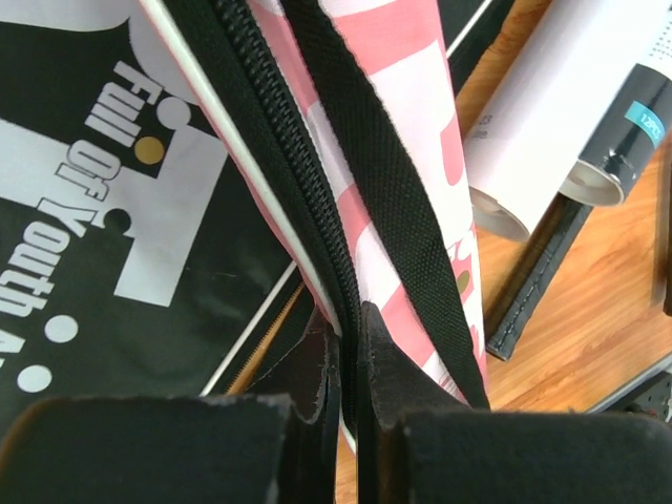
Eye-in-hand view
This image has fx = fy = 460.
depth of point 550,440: 3.1cm.
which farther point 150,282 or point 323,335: Point 150,282.
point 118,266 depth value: 20.5cm.
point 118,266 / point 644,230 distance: 46.6cm.
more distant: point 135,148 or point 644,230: Point 644,230.
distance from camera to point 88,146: 18.9cm.
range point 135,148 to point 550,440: 20.3cm.
